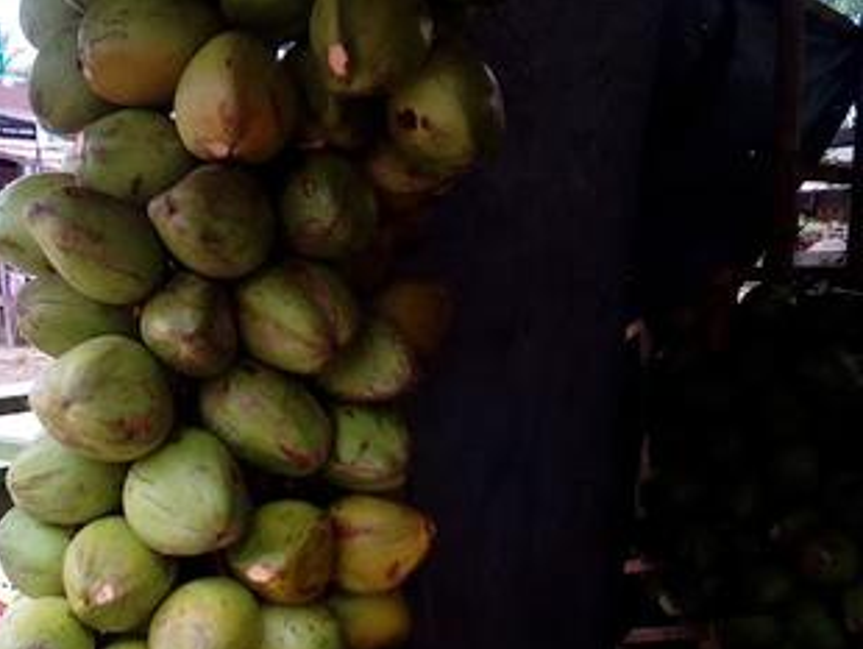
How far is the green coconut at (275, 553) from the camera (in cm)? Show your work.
Edges: (228, 555), (335, 555)
Actual span ≈ 13.1 cm
Apparent span = 335 − 228 = 107 px
Focal length ≈ 1090 px
Depth = focal length × actual span ÷ apparent span = 1090 × 13.1 ÷ 107 = 133.4 cm
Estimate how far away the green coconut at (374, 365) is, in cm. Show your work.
Edges: (396, 328), (337, 398)
Actual span ≈ 11.7 cm
Apparent span = √((396 − 337)² + (398 − 328)²) = 92 px
Depth = focal length × actual span ÷ apparent span = 1090 × 11.7 ÷ 92 = 138.6 cm
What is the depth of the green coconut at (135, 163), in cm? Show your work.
Edges: (77, 159), (193, 159)
Actual span ≈ 14.2 cm
Apparent span = 193 − 77 = 116 px
Depth = focal length × actual span ÷ apparent span = 1090 × 14.2 ÷ 116 = 133.4 cm
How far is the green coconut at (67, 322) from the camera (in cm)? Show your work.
Edges: (23, 284), (133, 334)
Actual span ≈ 15.2 cm
Apparent span = √((133 − 23)² + (334 − 284)²) = 121 px
Depth = focal length × actual span ÷ apparent span = 1090 × 15.2 ÷ 121 = 136.9 cm
